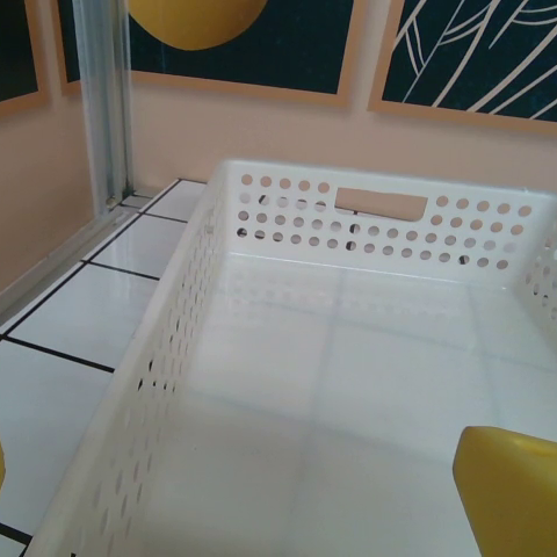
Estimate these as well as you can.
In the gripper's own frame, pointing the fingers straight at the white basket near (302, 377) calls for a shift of 5 centimetres to the right and 10 centimetres down.
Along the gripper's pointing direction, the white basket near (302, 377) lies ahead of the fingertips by 15 centimetres.
